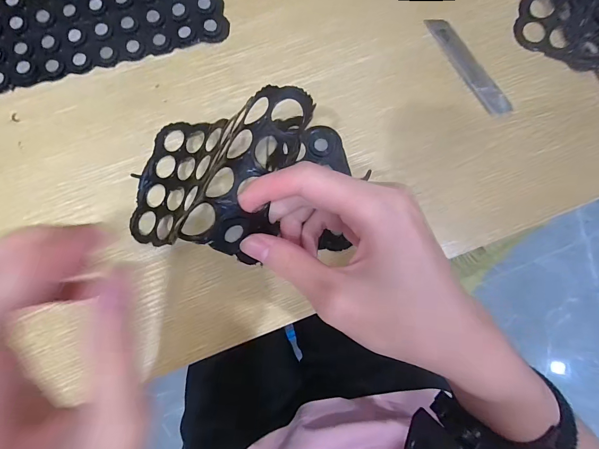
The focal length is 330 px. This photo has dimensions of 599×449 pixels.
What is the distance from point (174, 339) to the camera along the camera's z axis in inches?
9.46

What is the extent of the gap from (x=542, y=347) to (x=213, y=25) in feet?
3.764

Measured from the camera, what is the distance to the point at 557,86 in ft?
0.903

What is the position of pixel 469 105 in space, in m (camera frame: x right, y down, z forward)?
(0.141, -0.099, 0.271)

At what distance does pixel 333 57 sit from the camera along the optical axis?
0.280 m

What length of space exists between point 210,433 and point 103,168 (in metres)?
0.321

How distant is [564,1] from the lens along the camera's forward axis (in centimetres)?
27.8

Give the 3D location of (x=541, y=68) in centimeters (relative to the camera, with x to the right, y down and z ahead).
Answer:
(20.7, -13.4, 27.8)

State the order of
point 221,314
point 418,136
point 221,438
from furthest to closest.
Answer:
point 221,438, point 418,136, point 221,314

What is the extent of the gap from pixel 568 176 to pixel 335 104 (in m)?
0.198

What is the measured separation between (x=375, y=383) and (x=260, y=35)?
396 millimetres

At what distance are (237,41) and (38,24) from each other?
0.548 ft

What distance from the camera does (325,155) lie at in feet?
0.863

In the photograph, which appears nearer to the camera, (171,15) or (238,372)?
(171,15)

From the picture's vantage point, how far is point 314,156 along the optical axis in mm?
263

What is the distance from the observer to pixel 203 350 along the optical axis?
0.795ft

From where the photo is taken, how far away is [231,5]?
285 millimetres

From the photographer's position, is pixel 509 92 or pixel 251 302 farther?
pixel 509 92

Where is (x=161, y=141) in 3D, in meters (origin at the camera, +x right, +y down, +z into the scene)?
(-0.112, -0.067, 0.264)

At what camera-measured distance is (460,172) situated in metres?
0.265

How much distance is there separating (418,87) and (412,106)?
1.8cm

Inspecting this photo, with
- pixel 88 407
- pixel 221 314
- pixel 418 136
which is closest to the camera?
pixel 88 407
